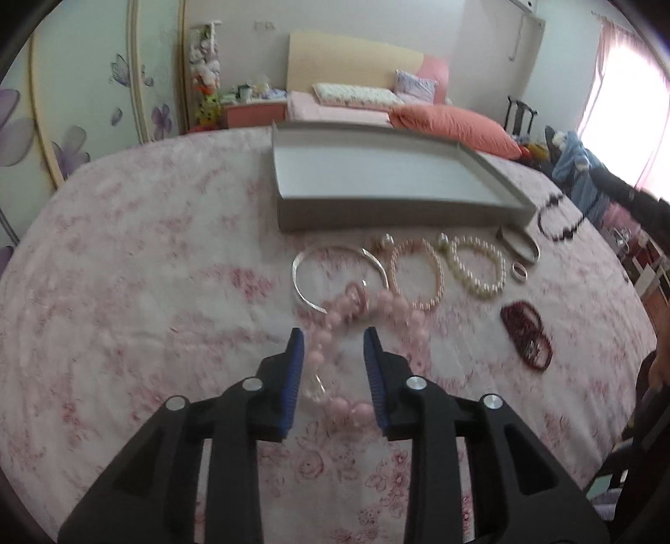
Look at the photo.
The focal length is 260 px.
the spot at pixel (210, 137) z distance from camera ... 13.6 in.
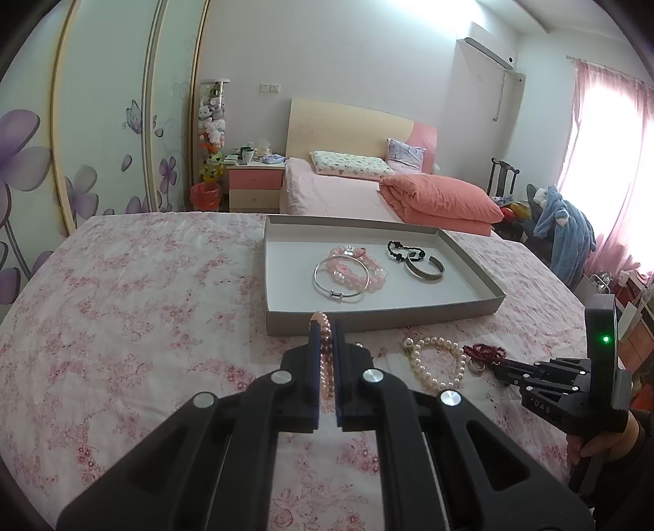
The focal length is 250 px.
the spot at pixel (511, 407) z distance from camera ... 7.3 in.
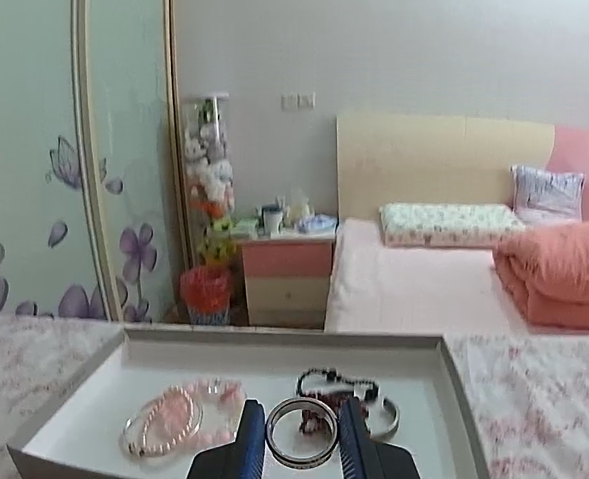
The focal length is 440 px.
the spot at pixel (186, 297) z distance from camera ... 83.4 in.
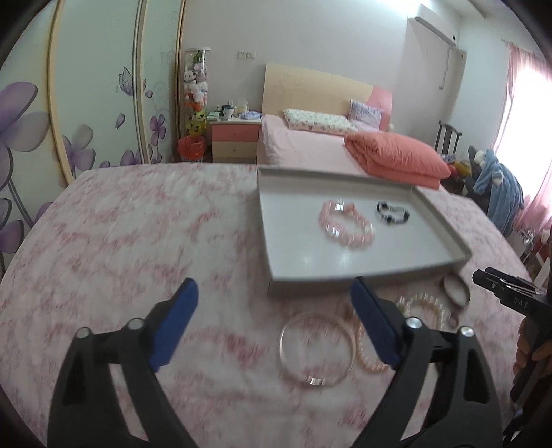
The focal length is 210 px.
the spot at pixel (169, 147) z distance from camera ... 69.6 in.
